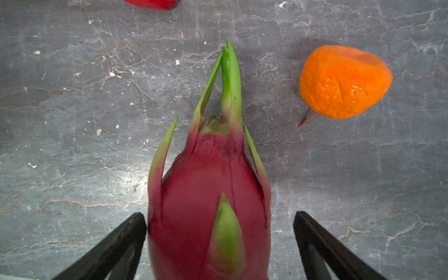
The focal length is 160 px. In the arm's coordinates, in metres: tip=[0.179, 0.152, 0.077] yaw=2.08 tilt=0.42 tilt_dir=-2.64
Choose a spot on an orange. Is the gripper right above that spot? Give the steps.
Orange: pixel (344, 82)
Spot straight below the gripper: (218, 182)
Error right in the picture: about 0.087 m
Error up in the picture: about 0.083 m
Picture right, in the arm's axes = (cos(yaw), sin(yaw)) = (cos(2.08), sin(2.08)) = (-0.487, 0.873)
Picture up, in the arm's axes = (-sin(yaw), cos(yaw)) = (-0.873, -0.487)
Move = error right * picture right + error up * picture up = 0.087 * (-0.487, 0.873) + 0.083 * (-0.873, -0.487) = (-0.115, 0.036) m
Goal = tip + move = (0.179, 0.152) + (-0.115, 0.036) = (0.064, 0.188) m
Distance to move = sqrt((-0.115)^2 + 0.036^2) = 0.121 m
Lined up (within 0.02 m)? 0.121 >= 0.02, so no
